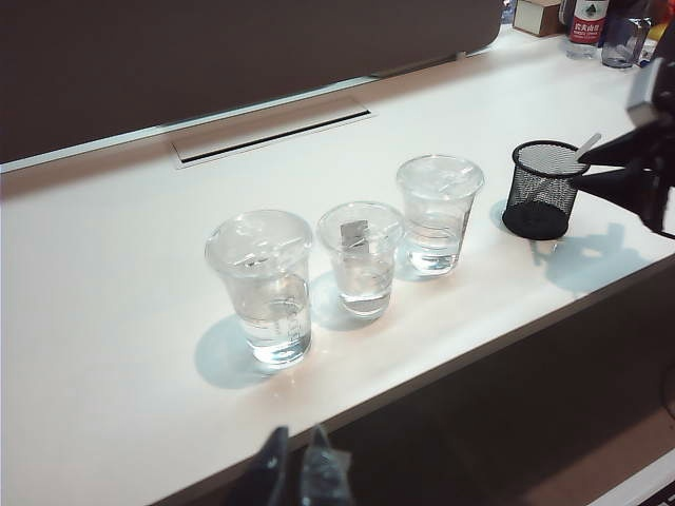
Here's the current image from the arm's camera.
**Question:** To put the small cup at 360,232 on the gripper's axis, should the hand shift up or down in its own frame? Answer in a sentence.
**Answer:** To aim directly at the small cup at 360,232, the end effector must shift, in its own frame, down.

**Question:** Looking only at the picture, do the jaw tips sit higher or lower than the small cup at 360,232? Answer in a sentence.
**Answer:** In the picture, the jaw tips appear lower than the small cup at 360,232.

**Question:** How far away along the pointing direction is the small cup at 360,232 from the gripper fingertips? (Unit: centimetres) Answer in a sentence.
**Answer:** The along-axis distance from the fingertips to the small cup at 360,232 works out to 37.9 cm.

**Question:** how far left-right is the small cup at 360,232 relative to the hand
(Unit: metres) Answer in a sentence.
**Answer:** Compared with the fingertips, the small cup at 360,232 sits off to the side by 0.020 m right.

